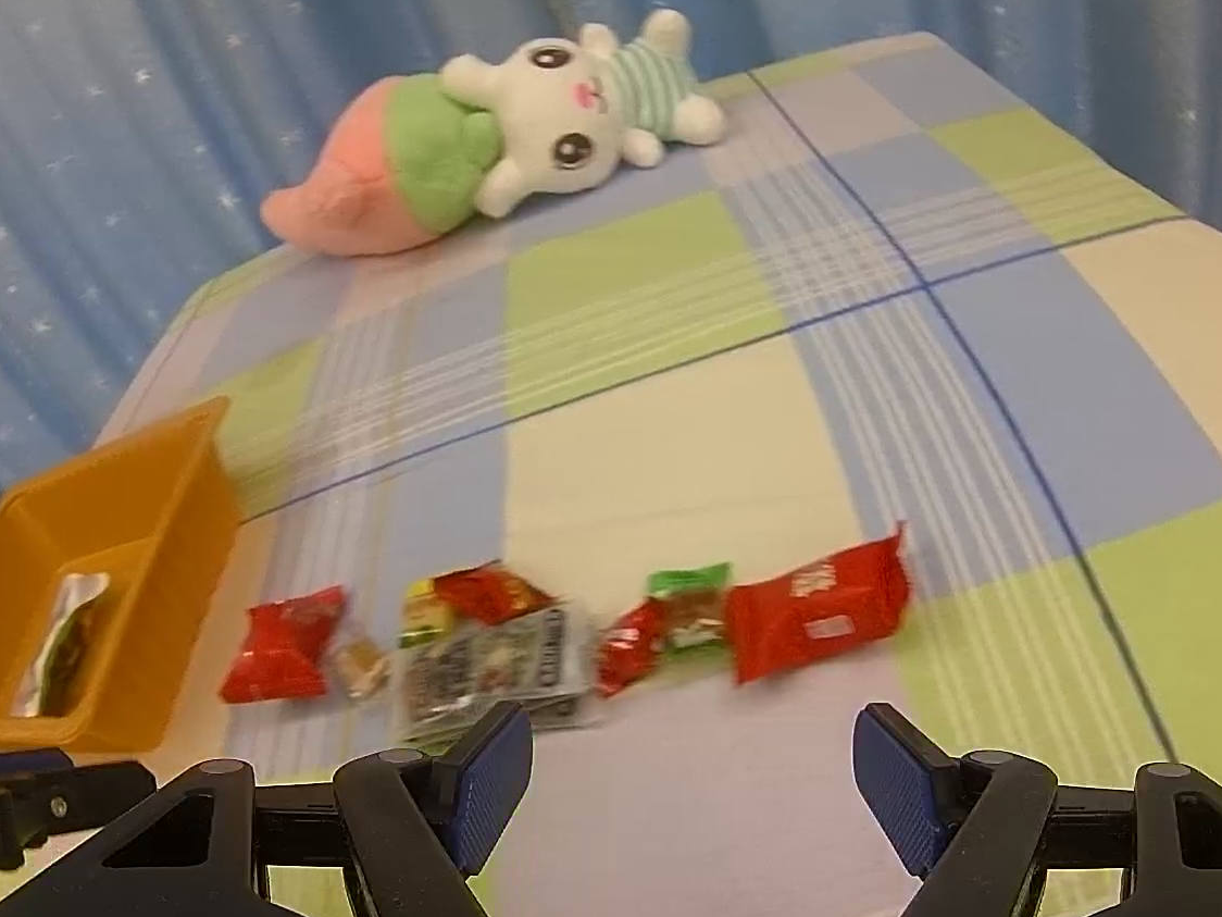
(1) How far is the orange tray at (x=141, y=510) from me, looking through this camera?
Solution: It's about 44.0 centimeters away.
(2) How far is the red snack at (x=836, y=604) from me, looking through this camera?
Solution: It's about 25.2 centimeters away.
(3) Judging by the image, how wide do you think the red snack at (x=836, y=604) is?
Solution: Around 3.0 centimeters, I'd say.
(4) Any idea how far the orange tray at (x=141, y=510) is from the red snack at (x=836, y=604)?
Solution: Roughly 44.5 centimeters.
